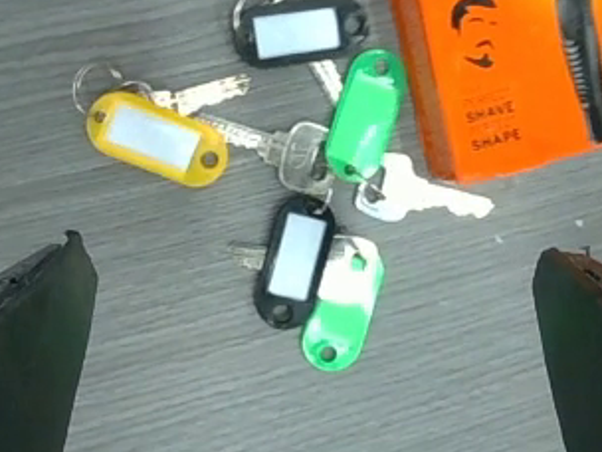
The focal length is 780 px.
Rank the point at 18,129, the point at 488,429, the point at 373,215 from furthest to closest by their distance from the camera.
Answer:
the point at 488,429
the point at 373,215
the point at 18,129

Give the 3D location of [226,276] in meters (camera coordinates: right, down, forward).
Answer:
(-0.026, 0.018, 0.277)

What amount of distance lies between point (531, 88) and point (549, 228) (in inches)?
2.39

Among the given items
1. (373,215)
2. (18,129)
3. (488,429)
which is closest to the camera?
(18,129)

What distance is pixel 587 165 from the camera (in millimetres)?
296

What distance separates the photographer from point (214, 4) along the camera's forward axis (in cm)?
26.4

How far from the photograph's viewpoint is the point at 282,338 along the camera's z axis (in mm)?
284

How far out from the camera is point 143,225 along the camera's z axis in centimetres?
27.0

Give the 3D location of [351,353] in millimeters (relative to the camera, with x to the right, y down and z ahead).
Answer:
(19, 46, 285)

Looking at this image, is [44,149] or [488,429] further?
[488,429]

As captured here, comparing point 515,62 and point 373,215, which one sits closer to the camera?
point 515,62

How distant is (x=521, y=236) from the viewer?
11.61 inches

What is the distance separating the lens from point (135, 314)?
274 mm

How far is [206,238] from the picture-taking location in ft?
0.900

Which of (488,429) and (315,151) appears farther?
(488,429)

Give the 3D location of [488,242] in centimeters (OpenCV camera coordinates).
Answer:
(7.1, 0.6, 29.3)

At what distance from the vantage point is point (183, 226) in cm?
27.2

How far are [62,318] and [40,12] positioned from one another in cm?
15.4

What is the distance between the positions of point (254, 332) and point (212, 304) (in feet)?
0.060

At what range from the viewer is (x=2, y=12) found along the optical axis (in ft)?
0.830

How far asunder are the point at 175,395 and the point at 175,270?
4.5 centimetres

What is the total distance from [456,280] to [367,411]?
0.059 meters

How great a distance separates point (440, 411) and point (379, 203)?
0.084 metres
